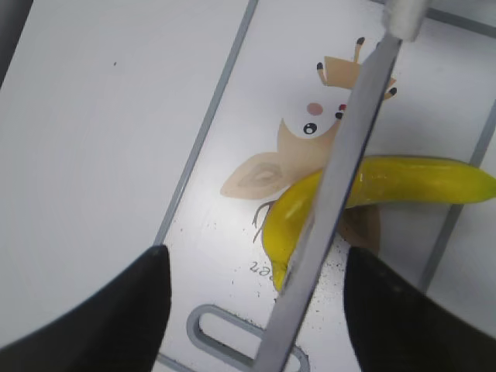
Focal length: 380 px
how far the banana at pixel (386, 178) from gripper fingers
(in mm) Number only.
Answer:
183
